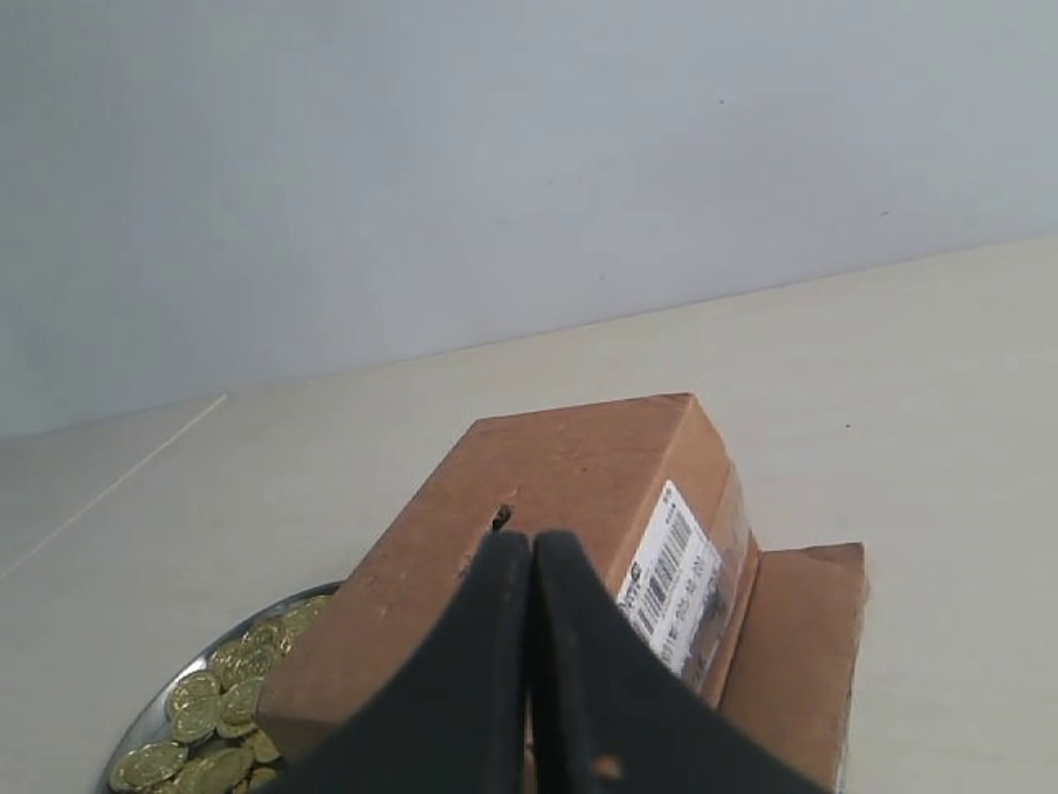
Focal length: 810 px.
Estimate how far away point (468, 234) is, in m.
0.814
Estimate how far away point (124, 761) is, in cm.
47.4
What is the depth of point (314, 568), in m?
0.607
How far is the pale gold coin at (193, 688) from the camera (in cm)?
48.6
